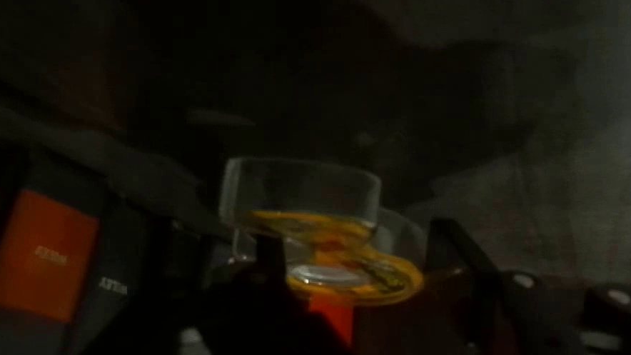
**From the camera, how far is the surface at (550, 218), in centimetres?**
17.8

**i need the depth for the surface at (460, 143)
(Unit: centimetres)**
14.0

**Okay, the surface at (385, 8) versus the surface at (330, 195): which one's closer to the camera?**
surface at (385, 8)

